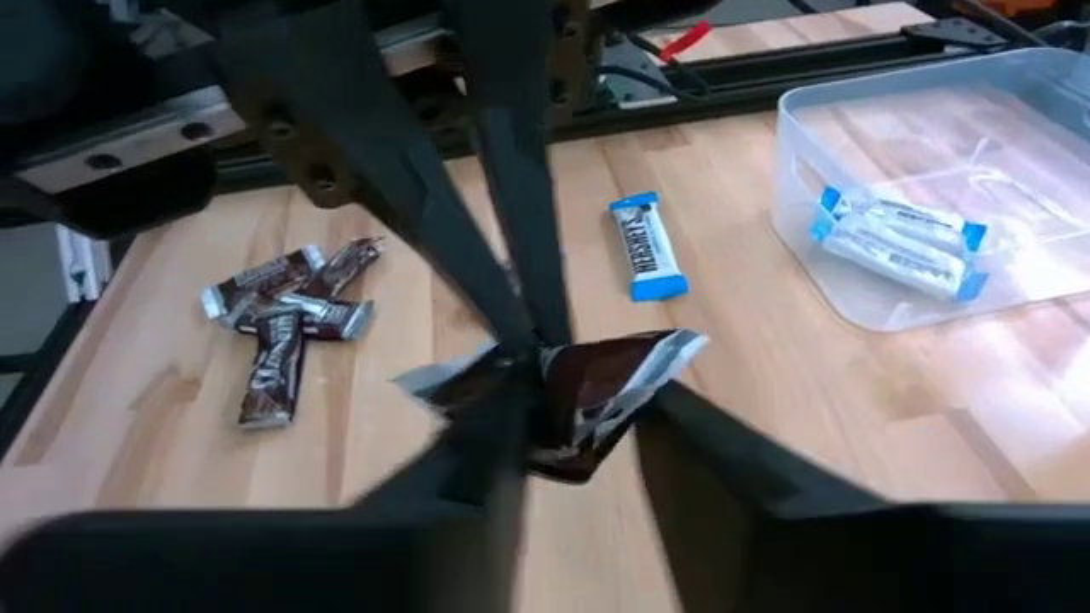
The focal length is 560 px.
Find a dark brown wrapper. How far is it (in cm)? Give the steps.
Pixel: (269, 399)
Edges: (253, 367), (300, 375)
Apparent span = √((300 - 253)² + (375 - 367)²) = 48 px
Physical span ≈ 2.5 cm
Depth = focal length × physical span / apparent span = 560 × 2.5 / 48 = 29.2 cm
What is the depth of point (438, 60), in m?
0.13
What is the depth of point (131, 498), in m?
0.27
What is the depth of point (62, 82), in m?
0.10
